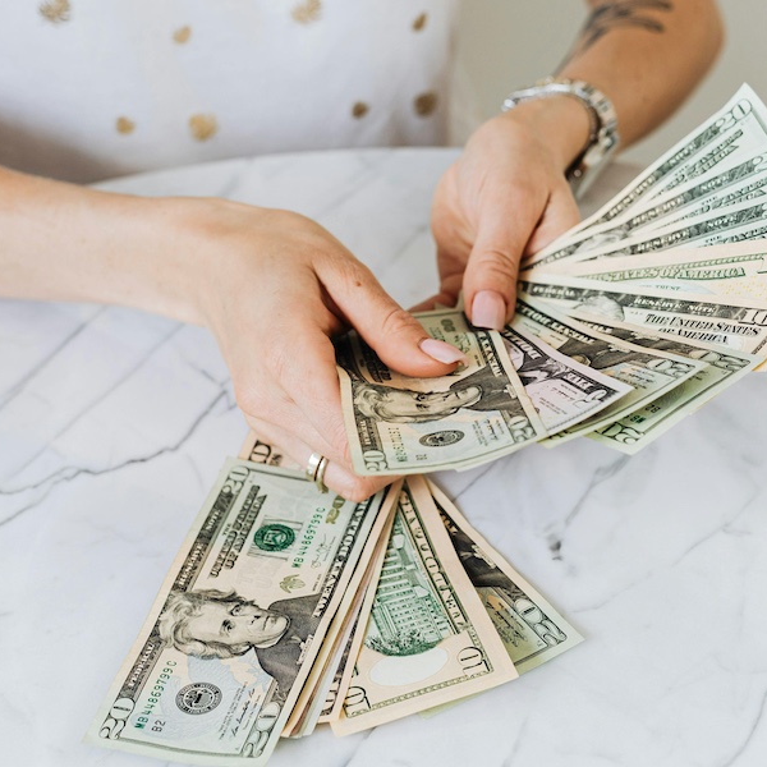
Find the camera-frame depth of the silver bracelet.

72.9 cm

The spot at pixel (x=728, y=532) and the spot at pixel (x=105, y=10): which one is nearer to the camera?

the spot at pixel (x=728, y=532)

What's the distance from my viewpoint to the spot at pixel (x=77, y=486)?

57.9 cm

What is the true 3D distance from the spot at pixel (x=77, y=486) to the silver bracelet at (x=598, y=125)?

31.6 cm

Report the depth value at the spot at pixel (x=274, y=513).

56.5 cm

